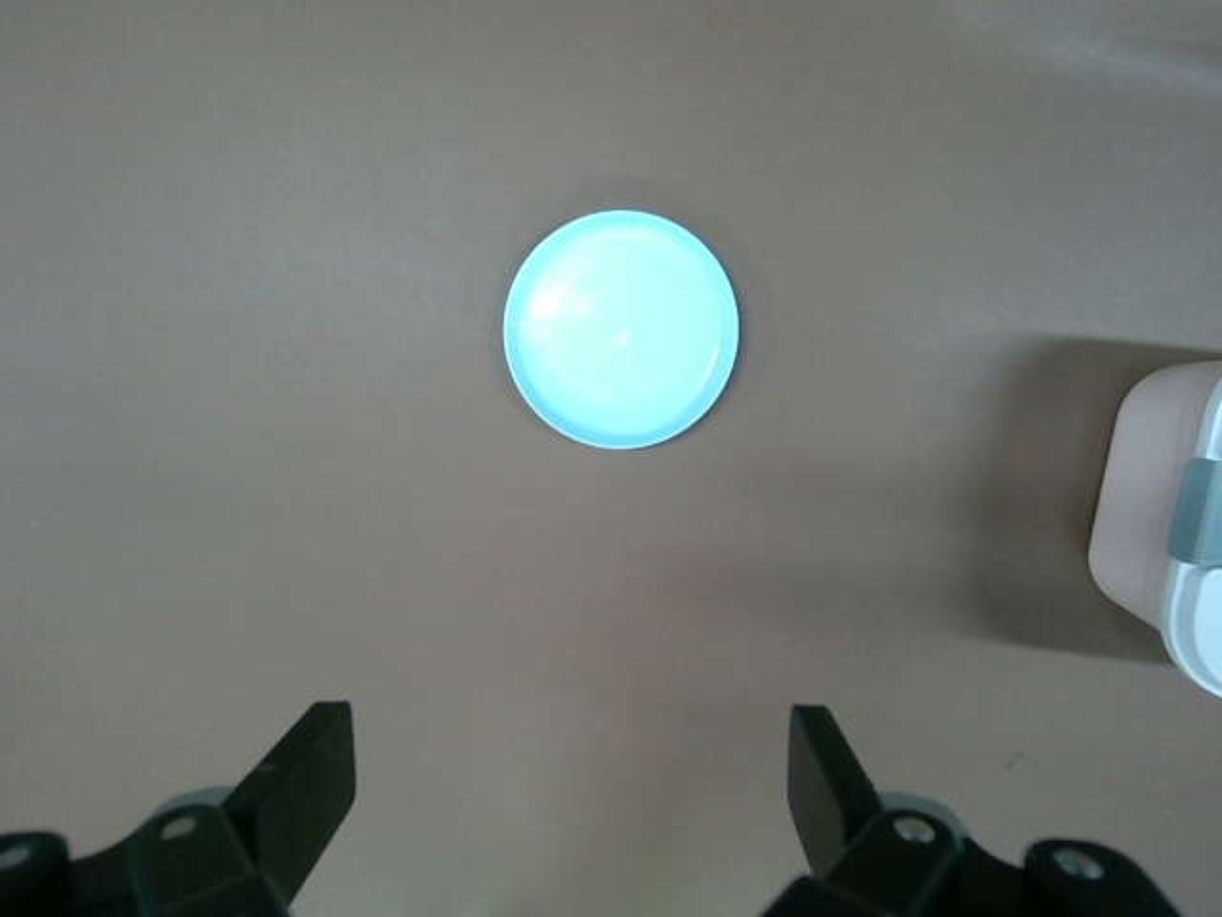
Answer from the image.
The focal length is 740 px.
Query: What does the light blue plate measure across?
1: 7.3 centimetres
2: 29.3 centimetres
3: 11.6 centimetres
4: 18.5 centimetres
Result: 4
